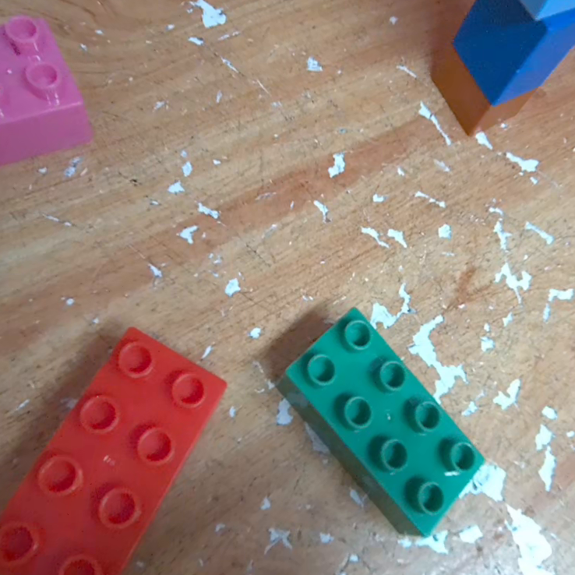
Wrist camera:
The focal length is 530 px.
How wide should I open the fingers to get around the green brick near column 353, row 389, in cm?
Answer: 3.4 centimetres, roughly.
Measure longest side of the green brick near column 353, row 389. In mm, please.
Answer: 62 millimetres, roughly.
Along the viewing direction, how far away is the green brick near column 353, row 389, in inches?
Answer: Maybe 6.4 inches.
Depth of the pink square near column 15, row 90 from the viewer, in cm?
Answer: Approximately 15.8 centimetres.
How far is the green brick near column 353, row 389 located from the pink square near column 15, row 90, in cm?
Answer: Somewhere around 13.2 centimetres.
